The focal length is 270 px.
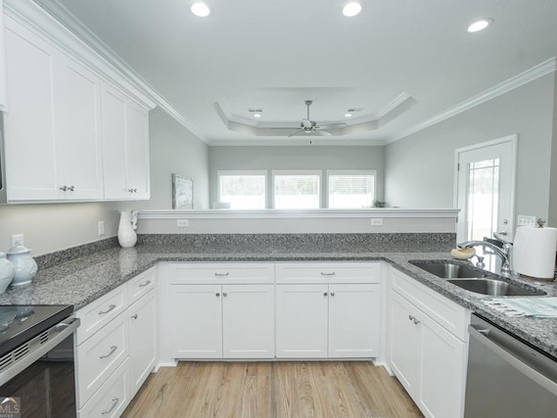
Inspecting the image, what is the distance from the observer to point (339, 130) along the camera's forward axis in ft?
18.9

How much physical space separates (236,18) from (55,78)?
120cm

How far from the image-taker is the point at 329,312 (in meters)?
2.13

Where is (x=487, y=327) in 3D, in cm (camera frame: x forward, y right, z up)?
(117, 90, -51)

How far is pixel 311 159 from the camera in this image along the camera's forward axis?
252 inches

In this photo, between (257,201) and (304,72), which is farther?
(257,201)

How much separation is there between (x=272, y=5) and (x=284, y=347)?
248 cm

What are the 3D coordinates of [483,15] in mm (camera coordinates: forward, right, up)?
(1906, 1431, 1360)

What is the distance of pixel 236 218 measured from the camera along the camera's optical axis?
259cm

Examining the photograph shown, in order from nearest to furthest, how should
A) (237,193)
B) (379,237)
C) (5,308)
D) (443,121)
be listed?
1. (5,308)
2. (379,237)
3. (443,121)
4. (237,193)

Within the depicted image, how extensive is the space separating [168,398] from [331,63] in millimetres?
3065

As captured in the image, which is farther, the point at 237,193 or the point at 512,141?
the point at 237,193

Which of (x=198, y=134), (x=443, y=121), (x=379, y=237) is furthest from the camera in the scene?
(x=198, y=134)

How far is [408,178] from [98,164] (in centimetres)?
532

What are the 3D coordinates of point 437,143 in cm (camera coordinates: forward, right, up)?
(448, 262, 109)

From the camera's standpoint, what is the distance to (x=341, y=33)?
2065 millimetres

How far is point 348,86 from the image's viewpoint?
121 inches

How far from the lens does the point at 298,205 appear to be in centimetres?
651

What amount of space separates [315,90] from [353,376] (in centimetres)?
341

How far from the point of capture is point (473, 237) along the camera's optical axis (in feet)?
11.9

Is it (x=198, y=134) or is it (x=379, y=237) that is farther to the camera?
(x=198, y=134)

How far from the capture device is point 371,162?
6.47 metres

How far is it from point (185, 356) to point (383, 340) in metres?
1.60
